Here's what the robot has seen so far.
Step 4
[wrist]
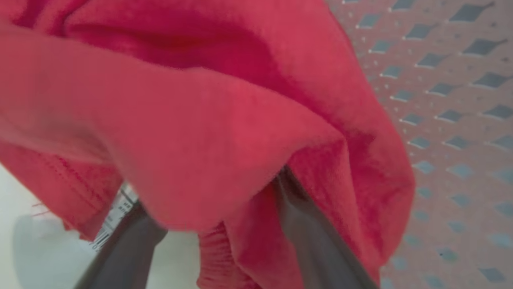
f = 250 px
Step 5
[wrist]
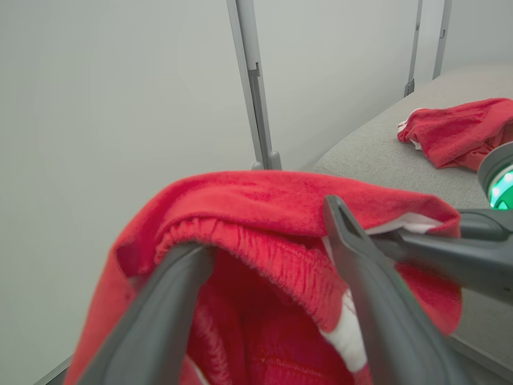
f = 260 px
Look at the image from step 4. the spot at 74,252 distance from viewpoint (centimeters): 13.2
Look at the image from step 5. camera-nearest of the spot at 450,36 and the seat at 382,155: seat at 382,155
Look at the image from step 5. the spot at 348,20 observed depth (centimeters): 85.5
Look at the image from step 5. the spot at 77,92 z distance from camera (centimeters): 44.0
